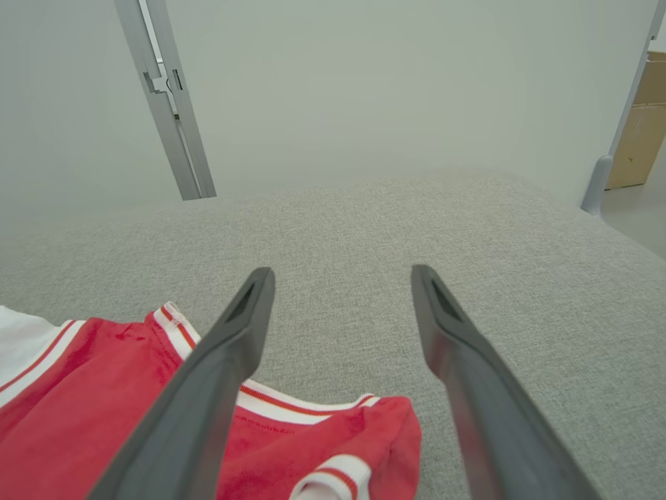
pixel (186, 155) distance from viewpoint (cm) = 71.8
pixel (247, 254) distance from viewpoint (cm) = 32.2
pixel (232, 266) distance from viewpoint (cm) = 30.6
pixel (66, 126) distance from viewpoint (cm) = 64.8
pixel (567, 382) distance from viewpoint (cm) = 20.5
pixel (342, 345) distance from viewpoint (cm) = 23.2
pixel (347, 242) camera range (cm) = 33.2
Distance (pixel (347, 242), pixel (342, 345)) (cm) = 12.3
